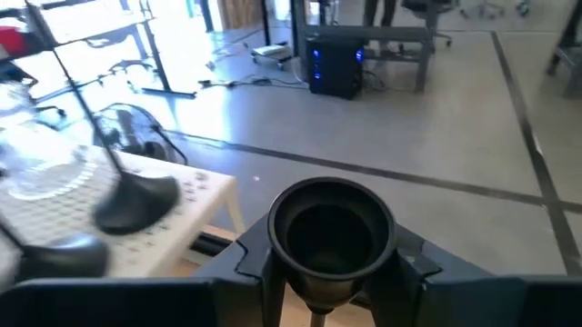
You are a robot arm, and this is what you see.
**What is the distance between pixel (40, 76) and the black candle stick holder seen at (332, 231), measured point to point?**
4.05 meters

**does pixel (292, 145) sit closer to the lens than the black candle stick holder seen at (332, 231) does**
no

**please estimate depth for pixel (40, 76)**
3.00 meters

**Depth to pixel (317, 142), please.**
2.22 meters

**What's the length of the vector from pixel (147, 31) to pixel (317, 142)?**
2.02 meters

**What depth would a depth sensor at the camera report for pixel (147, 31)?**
2.78 meters

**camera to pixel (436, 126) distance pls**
2.29 meters

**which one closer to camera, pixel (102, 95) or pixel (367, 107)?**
pixel (367, 107)

